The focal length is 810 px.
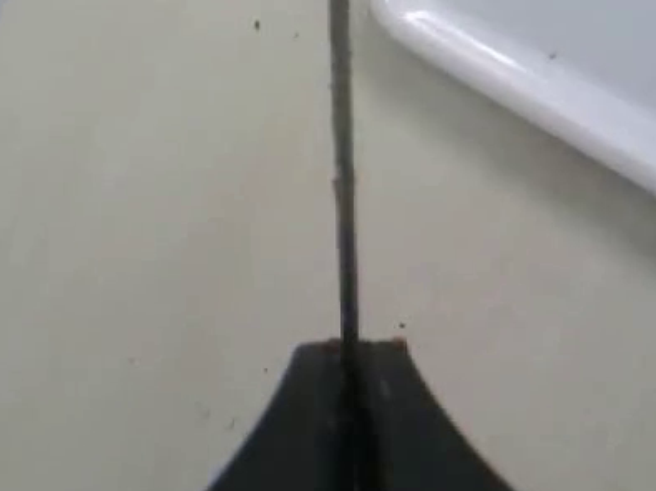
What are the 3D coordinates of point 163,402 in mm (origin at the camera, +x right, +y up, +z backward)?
(-61, -57, -308)

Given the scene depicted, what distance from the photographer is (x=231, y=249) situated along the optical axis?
0.983ft

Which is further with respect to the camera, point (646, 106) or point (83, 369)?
point (83, 369)

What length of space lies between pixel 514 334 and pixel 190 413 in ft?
0.41

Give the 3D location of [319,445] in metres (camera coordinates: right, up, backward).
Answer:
(-0.001, -0.021, -0.089)

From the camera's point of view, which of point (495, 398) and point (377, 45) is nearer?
point (495, 398)

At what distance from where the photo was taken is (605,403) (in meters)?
0.22

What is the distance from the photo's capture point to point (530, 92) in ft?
0.78

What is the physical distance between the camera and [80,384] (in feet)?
1.09

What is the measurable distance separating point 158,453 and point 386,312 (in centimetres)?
10.6

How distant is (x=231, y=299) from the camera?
29.7cm

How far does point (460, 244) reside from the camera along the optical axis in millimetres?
251

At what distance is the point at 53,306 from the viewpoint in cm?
34.8

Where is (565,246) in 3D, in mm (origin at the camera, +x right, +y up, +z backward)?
(68, 0, -233)

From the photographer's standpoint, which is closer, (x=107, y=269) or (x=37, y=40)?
(x=107, y=269)

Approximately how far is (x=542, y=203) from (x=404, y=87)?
2.47 inches

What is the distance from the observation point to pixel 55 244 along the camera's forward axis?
35.3 centimetres

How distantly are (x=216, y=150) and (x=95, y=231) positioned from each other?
0.226ft

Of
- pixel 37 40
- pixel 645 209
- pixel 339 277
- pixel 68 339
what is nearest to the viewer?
pixel 645 209

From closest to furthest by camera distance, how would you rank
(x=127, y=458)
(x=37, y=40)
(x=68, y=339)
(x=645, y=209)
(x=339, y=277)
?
(x=645, y=209) → (x=339, y=277) → (x=127, y=458) → (x=68, y=339) → (x=37, y=40)

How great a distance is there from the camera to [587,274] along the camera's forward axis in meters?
0.23

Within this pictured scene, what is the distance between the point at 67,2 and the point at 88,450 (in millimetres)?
198

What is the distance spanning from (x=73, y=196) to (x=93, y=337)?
62mm
